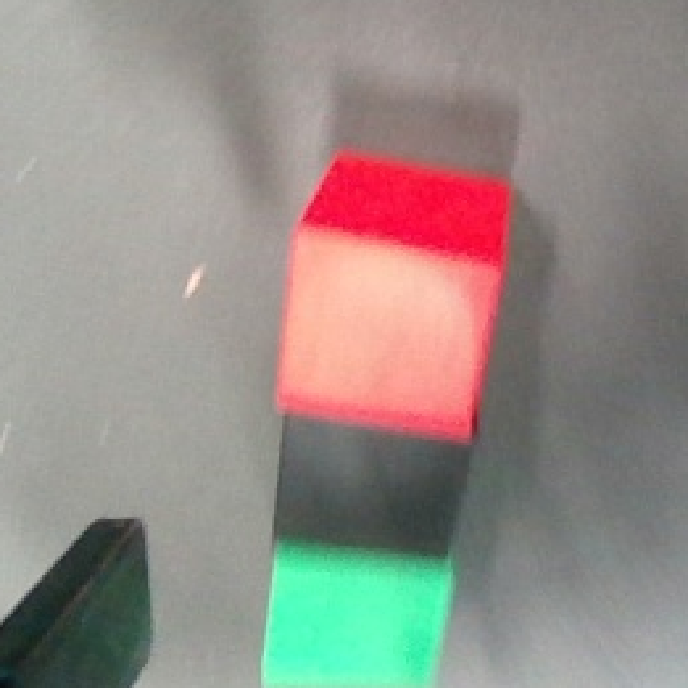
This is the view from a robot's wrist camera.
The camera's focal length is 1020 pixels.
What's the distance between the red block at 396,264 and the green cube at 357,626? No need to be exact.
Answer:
About 7 cm.
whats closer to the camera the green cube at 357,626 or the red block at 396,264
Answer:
The red block.
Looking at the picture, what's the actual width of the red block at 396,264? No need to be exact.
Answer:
About 3 cm.
